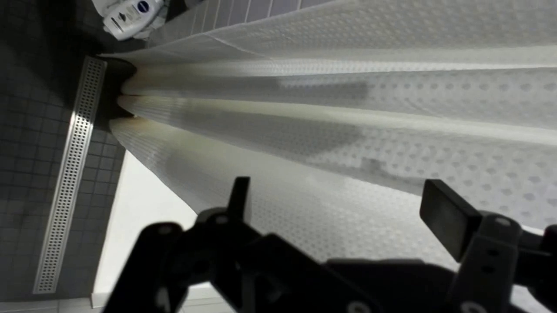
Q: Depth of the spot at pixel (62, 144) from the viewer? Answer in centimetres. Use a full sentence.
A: The estimated depth of the spot at pixel (62, 144) from the camera is 137.8 centimetres.
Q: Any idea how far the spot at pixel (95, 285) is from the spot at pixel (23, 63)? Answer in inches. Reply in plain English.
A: Straight-line distance, the spot at pixel (95, 285) to the spot at pixel (23, 63): 41.5 inches.
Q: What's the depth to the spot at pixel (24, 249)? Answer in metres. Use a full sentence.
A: The distance from the camera to the spot at pixel (24, 249) is 1.372 metres.
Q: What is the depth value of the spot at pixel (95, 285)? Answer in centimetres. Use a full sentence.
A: Measured from the camera, the spot at pixel (95, 285) is 157.5 centimetres away.
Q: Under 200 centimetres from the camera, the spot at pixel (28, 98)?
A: Yes
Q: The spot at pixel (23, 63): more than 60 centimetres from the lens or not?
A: Yes
